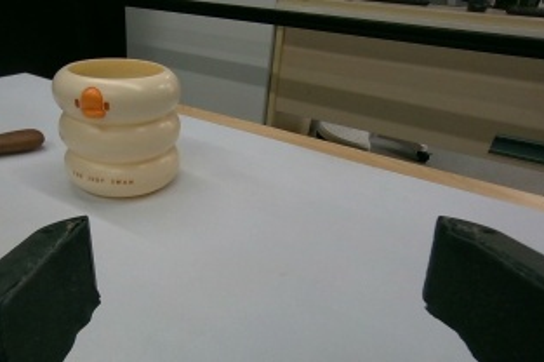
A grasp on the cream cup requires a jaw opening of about ten centimetres.
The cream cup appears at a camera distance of twenty-nine centimetres.
